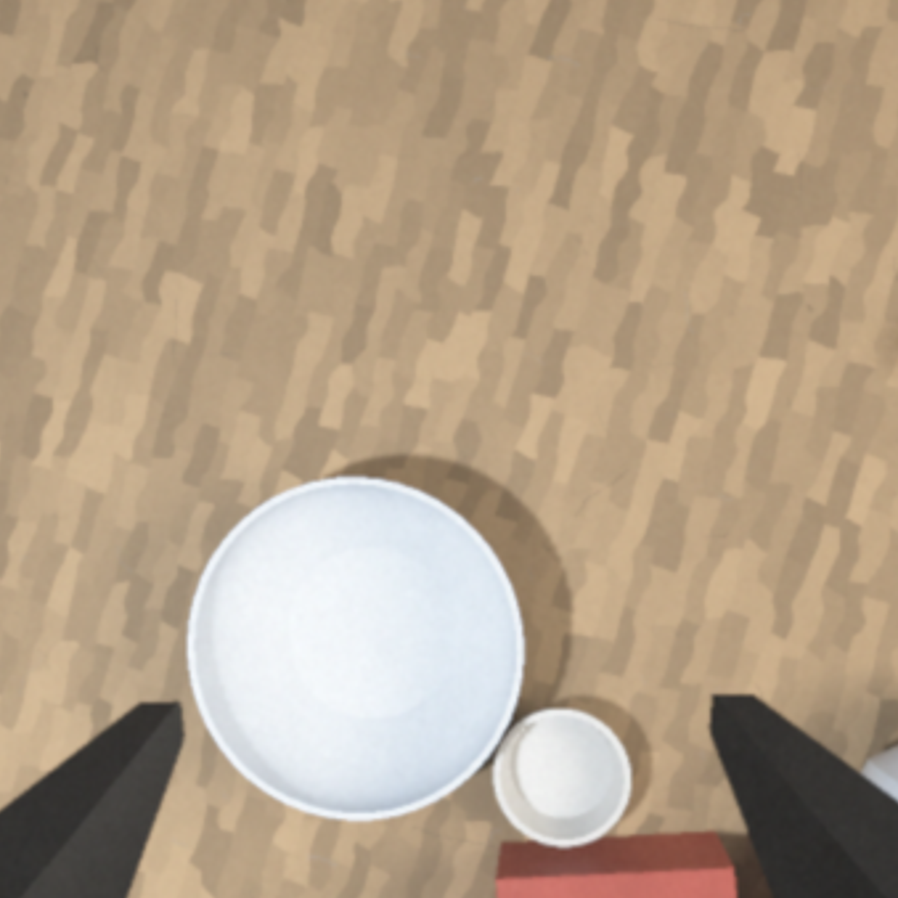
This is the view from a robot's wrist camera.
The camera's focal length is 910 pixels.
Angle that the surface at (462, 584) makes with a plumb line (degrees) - 51 deg
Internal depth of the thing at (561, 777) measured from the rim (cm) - 1.6cm
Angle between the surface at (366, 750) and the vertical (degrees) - 49 deg
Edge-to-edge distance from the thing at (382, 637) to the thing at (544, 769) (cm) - 1.0cm
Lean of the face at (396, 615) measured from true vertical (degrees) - 90 deg
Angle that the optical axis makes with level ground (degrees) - 83 deg
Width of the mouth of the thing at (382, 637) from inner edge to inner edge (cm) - 13.6cm
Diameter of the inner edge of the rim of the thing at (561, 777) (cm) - 5.3cm
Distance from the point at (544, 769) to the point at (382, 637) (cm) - 9.3cm
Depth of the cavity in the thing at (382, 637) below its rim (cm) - 4.0cm
